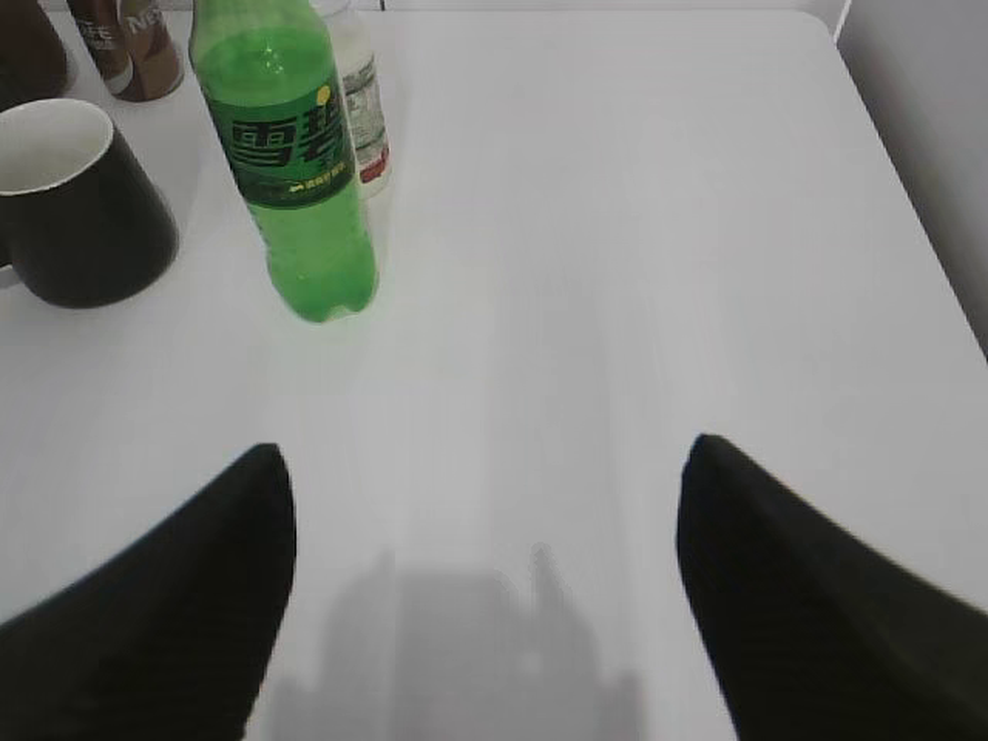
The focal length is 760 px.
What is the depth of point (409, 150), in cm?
51.1
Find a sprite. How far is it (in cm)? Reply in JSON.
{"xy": [263, 53], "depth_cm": 30.2}
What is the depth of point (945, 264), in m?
0.499
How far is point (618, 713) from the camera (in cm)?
30.1
